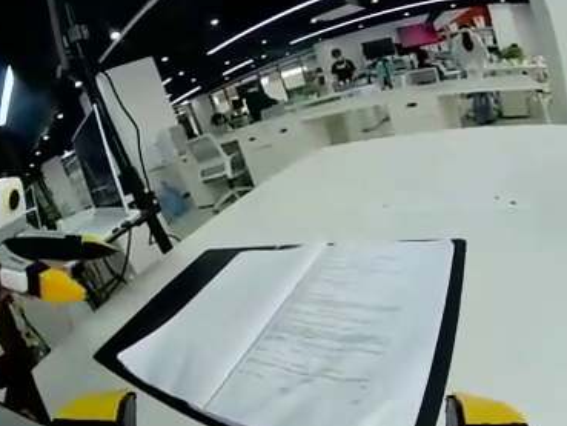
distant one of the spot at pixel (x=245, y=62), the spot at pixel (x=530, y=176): The spot at pixel (x=245, y=62).
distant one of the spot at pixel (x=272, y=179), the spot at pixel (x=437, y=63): The spot at pixel (x=437, y=63).
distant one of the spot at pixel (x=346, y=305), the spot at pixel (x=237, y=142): The spot at pixel (x=237, y=142).
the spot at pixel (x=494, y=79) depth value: 2.33 meters.
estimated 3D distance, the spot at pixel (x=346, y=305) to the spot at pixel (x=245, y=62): 6.13 meters.
